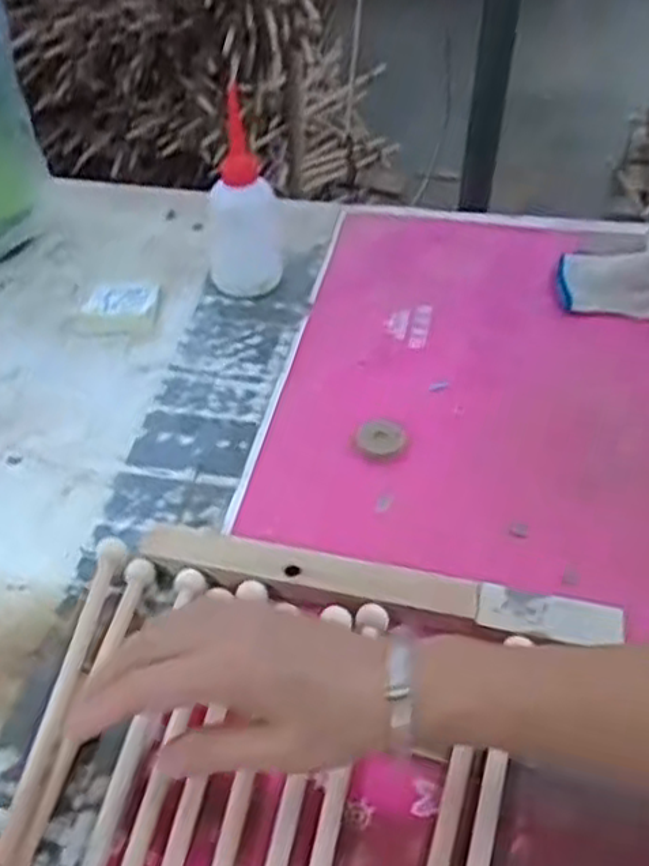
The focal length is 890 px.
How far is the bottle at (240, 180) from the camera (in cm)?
74.6
